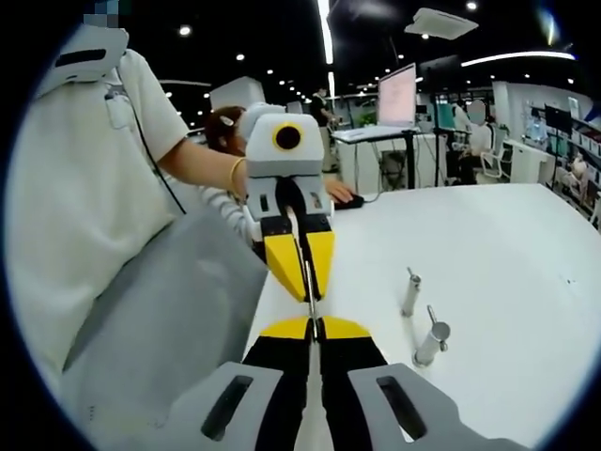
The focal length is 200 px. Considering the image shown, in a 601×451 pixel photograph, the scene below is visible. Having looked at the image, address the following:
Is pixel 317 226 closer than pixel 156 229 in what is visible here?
Yes

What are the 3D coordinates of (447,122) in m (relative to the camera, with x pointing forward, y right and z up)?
(1.258, 1.220, 0.948)

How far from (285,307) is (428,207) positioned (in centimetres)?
40.8

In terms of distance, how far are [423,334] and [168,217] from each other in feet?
1.19

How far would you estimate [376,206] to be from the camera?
0.48 m

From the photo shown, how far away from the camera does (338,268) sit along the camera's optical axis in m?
0.32

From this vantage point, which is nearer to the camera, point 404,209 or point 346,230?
point 346,230

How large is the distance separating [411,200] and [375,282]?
1.011 ft

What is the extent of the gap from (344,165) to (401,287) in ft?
6.32

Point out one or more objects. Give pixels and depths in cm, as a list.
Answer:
- thin cotter pin [309,281]: 12.0 cm

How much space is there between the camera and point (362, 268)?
1.002 feet

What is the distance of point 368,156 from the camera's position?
179.7 cm

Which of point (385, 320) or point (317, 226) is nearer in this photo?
point (317, 226)

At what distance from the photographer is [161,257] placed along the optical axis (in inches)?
7.70

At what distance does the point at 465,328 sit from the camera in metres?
0.17

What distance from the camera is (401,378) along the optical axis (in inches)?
1.88

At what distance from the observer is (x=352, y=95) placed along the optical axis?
4.39 m

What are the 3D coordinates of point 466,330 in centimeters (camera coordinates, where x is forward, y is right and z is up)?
(16.2, 19.1, -12.3)
